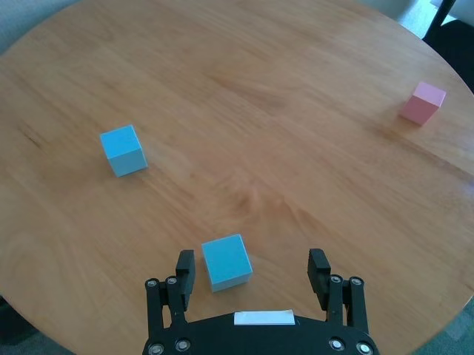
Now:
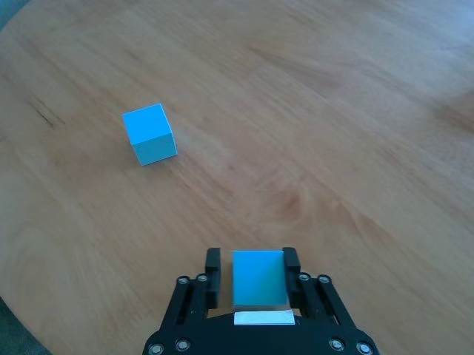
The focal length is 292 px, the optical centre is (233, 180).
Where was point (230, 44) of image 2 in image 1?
[193, 74]
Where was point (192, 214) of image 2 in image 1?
[160, 215]
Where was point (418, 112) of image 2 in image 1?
[349, 125]
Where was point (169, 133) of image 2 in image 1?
[139, 148]
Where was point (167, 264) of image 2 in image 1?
[138, 255]
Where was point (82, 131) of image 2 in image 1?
[65, 150]
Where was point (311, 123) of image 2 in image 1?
[260, 137]
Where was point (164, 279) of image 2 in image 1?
[136, 267]
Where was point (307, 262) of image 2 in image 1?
[256, 248]
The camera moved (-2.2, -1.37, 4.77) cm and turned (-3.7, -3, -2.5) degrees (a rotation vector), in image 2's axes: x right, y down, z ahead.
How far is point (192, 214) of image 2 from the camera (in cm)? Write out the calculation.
In image 1: (160, 215)
Lens distortion: small
Without the rotation = (160, 215) rotated by (3.7, 3, 2.5) degrees = (175, 193)
Shift in y = 193 − 214 = -21 px
Pixels from centre = 193 − 180 = 13 px
Depth = (focal length × move down − pixels from centre × move ahead) / shift = (292 × (-1.37) − 13 × 4.77) / (-21) = (-400.04 − 62.01) / (-21) = -462.05 / (-21) = 22.0 cm
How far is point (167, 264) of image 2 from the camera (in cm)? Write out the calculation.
In image 1: (138, 255)
Lens distortion: small
Without the rotation = (138, 255) rotated by (3.7, 3, 2.5) degrees = (153, 230)
Shift in y = 230 − 264 = -34 px
Pixels from centre = 230 − 180 = 50 px
Depth = (focal length × move down − pixels from centre × move ahead) / shift = (292 × (-1.37) − 50 × 4.77) / (-34) = (-400.04 − 238.5) / (-34) = -638.54 / (-34) = 18.8 cm
